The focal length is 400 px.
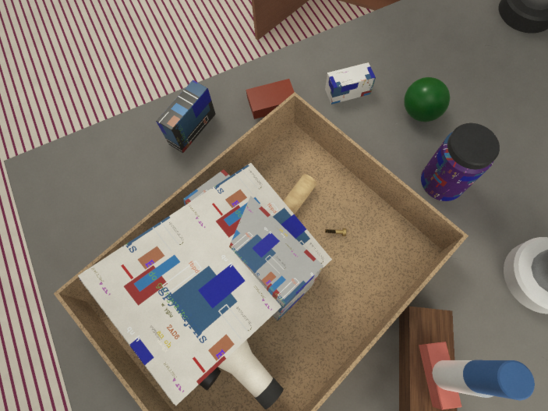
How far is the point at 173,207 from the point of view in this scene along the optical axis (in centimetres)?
54.0

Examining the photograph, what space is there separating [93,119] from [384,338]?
55.36 inches

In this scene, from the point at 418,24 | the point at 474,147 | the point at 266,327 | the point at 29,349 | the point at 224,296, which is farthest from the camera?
the point at 29,349

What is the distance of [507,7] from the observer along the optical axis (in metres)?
0.68

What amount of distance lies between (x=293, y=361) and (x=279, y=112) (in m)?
0.33

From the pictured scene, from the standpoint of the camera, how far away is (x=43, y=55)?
1662 mm

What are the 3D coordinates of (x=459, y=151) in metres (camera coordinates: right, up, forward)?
(0.224, 0.065, 0.481)

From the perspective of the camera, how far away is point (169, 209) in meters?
0.54

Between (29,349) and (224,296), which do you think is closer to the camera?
(224,296)

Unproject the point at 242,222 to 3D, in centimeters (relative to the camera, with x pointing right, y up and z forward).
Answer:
(-3.7, -2.0, 48.2)

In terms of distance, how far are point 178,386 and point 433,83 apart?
514 millimetres

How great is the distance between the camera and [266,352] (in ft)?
1.70

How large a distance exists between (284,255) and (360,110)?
0.995ft

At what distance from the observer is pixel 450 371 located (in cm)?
38.5

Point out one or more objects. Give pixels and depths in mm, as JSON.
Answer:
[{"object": "cylinder", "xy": [500, 378], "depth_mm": 289}, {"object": "block", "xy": [435, 391], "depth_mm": 434}, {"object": "jar", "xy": [460, 161], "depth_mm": 483}, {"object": "ball", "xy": [426, 99], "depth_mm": 578}]

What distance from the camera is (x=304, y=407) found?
495 mm

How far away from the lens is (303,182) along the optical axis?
0.57 meters

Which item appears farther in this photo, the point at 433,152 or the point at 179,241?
the point at 433,152
